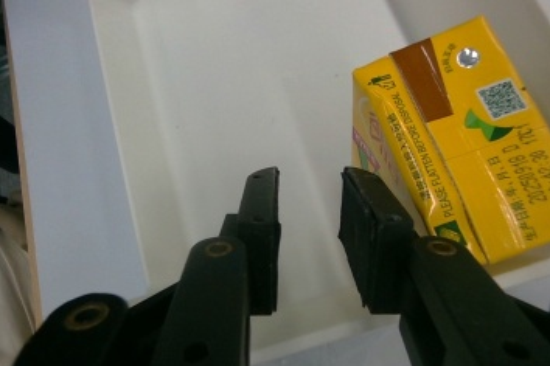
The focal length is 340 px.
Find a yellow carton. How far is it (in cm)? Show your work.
Pixel: (456, 143)
Edges: (396, 51), (516, 253)
Apparent span = √((516 - 396)² + (253 - 51)²) = 235 px
Real span ≈ 6.1 cm
Depth = focal length × real span / apparent span = 340 × 6.1 / 235 = 8.8 cm
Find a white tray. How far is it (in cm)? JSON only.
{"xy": [229, 70], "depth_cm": 22.7}
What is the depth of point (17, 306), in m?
0.268
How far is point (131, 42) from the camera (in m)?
0.240
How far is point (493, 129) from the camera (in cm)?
8.5
